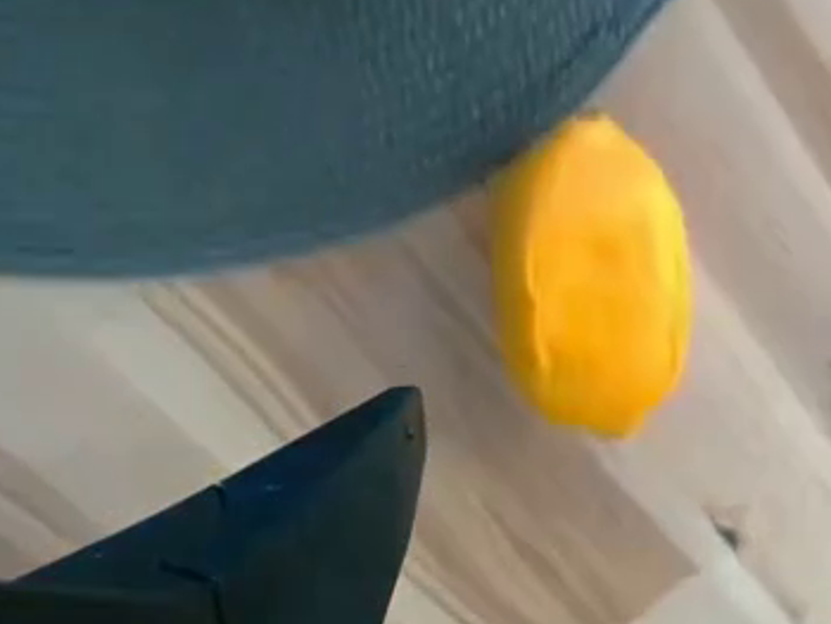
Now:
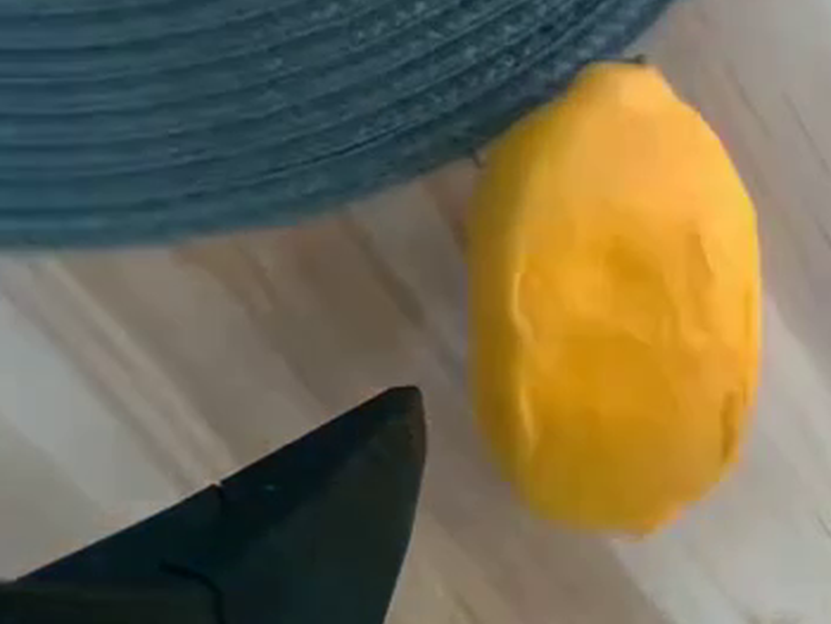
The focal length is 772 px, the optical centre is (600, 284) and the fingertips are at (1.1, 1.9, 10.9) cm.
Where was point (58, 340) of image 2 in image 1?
[190, 340]
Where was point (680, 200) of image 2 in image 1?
[631, 207]
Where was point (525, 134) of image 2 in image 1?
[520, 167]
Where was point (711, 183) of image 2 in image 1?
[651, 194]
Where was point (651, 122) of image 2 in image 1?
[607, 154]
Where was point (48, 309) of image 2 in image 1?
[183, 318]
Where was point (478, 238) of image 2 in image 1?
[495, 244]
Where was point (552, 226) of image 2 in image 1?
[547, 233]
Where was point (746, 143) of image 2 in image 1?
[676, 164]
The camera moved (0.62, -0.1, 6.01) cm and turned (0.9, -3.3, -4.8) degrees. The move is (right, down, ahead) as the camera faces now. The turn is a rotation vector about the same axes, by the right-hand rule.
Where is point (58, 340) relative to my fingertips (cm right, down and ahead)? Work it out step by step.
Match in image 1: (190, 340)
Lens distortion: small
Corrected for the turn = (190, 340) rotated by (-0.9, 3.3, 4.8) degrees = (241, 319)
Disparity in x = 241 - 58 = 183 px
Pixels from centre = 241 - 600 = -359 px
Depth = (focal length * move right - pixels from centre * move ahead) / disparity = (772 * 0.62 - (-359) * 6.01) / 183 = (478.64 - (-2157.59)) / 183 = 2636.23 / 183 = 14.4 cm
Right of the camera = (x - centre x) * depth / focal length = (58 - 600) * 14.4 / 772 = -10.1 cm
Down from the camera = (y - centre y) * depth / focal length = (340 - 284) * 14.4 / 772 = 1.0 cm
Offset = (right, down, depth) - fingertips = (-10.1, 1.0, 14.4) - (1.1, 1.9, 10.9) = (-11.2, -0.9, 3.5) cm
Between the fingers? no
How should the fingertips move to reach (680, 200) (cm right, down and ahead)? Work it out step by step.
Match in image 1: (631, 207)
Lens distortion: small
Corrected for the turn = (631, 207) rotated by (-0.9, 3.3, 4.8) degrees = (681, 224)
Disparity in y = 224 - 200 = 24 px
Pixels from centre = 224 - 284 = -60 px
Depth = (focal length * move down - pixels from centre * move ahead) / disparity = (772 * (-0.1) - (-60) * 6.01) / 24 = (-77.2 - (-360.6)) / 24 = 283.4 / 24 = 11.8 cm
Right of the camera = (x - centre x) * depth / focal length = (680 - 600) * 11.8 / 772 = 1.2 cm
Down from the camera = (y - centre y) * depth / focal length = (200 - 284) * 11.8 / 772 = -1.3 cm
Offset = (right, down, depth) - fingertips = (1.2, -1.3, 11.8) - (1.1, 1.9, 10.9) = (0.1, -3.2, 0.9) cm
Between the fingers? no
